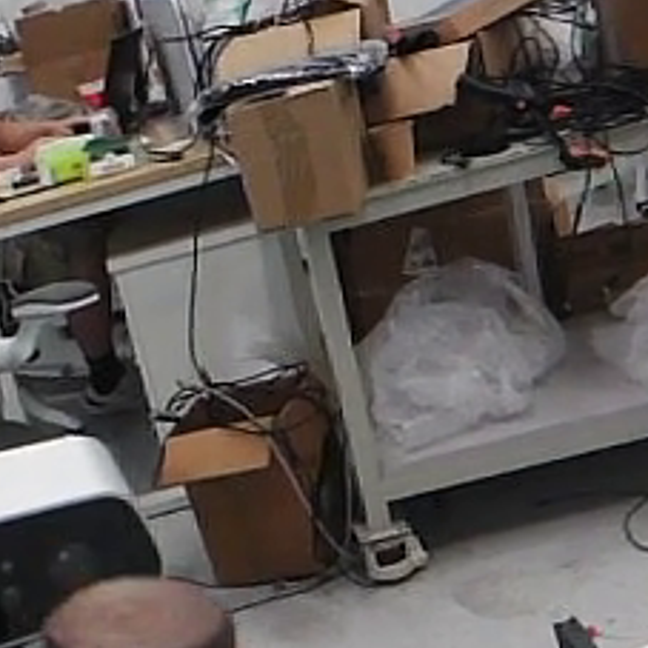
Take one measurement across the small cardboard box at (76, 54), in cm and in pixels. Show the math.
True size ≈ 23.2 cm
Edge pixels: (65, 8), (83, 80)
Apparent size = √((83 - 65)² + (80 - 8)²) = 74 px
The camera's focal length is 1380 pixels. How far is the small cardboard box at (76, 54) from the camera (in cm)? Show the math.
Depth = focal length × true size / apparent size = 1380 × 23.2 / 74 = 432.6 cm
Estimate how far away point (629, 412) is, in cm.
271.4
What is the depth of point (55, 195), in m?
3.197
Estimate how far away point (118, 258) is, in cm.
313.1
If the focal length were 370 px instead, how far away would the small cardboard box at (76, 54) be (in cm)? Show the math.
Depth = focal length × true size / apparent size = 370 × 23.2 / 74 = 116.0 cm
